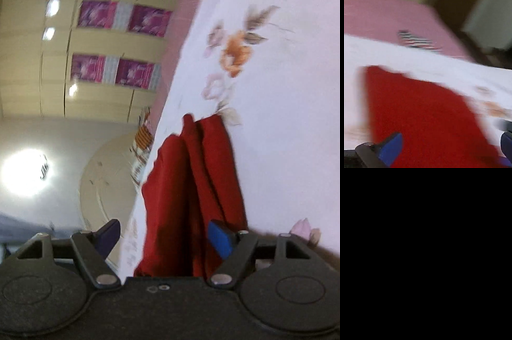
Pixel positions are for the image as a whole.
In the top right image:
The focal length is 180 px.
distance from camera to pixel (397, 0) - 1.73 metres.
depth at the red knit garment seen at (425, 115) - 0.30 metres.
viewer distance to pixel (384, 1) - 1.55 metres.
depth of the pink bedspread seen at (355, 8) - 1.19 metres.
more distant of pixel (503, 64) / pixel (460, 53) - Pixel (503, 64).
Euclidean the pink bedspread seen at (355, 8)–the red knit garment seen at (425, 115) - 1.21 metres.
